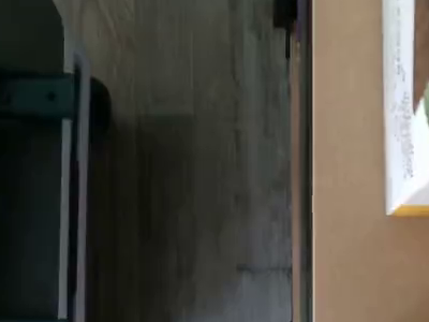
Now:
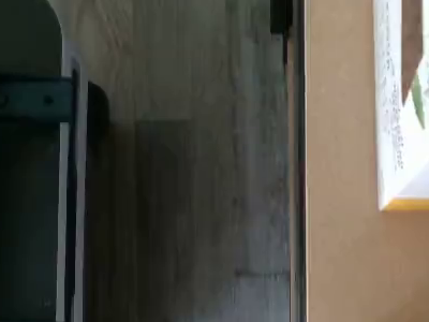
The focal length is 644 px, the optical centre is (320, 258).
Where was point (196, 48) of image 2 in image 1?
[198, 43]
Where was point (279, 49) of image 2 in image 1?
[282, 44]
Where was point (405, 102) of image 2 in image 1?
[417, 110]
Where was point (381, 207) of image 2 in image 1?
[388, 212]
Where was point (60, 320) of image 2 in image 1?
[62, 317]
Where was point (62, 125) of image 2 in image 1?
[64, 121]
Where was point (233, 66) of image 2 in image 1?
[235, 60]
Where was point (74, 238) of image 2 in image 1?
[76, 235]
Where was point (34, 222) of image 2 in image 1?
[37, 219]
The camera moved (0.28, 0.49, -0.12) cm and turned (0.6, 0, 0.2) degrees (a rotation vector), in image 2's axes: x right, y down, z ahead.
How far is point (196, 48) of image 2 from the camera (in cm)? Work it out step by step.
Match in image 1: (198, 43)
Lens distortion: small
Corrected for the turn = (198, 43) rotated by (-0.6, 0, -0.2) degrees = (198, 51)
Parallax in y = 51 - 48 = 3 px, too small to triangulate
Estimated depth ≈ 102.6 cm
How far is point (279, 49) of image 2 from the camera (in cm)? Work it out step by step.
Match in image 1: (282, 44)
Lens distortion: small
Corrected for the turn = (282, 44) rotated by (-0.6, 0, -0.2) degrees = (281, 52)
Parallax in y = 52 - 49 = 3 px, too small to triangulate
Estimated depth ≈ 103.5 cm
